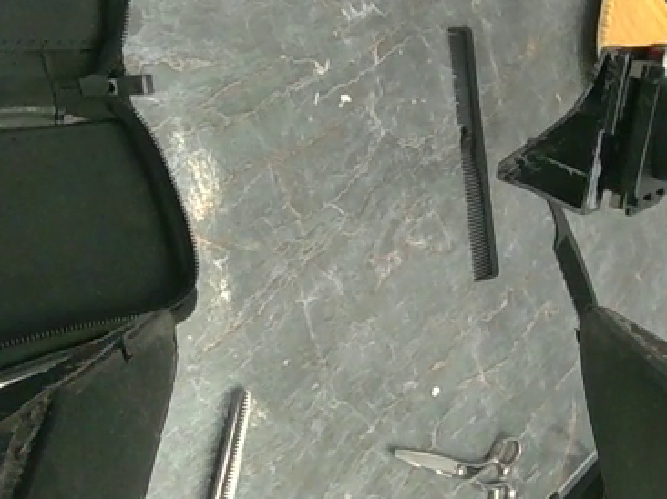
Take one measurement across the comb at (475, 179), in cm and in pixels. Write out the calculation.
Actual span ≈ 18.3 cm
Edge pixels: (460, 29), (486, 279)
Span in pixels = √((486 - 460)² + (279 - 29)²) = 251 px
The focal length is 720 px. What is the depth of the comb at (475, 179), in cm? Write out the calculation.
Depth = focal length · actual span / span in pixels = 720 · 18.3 / 251 = 52.5 cm
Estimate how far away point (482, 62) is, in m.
0.53
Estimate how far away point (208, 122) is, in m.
0.35
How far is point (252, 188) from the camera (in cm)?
36.9
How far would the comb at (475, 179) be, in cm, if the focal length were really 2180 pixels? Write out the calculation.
Depth = focal length · actual span / span in pixels = 2180 · 18.3 / 251 = 158.9 cm
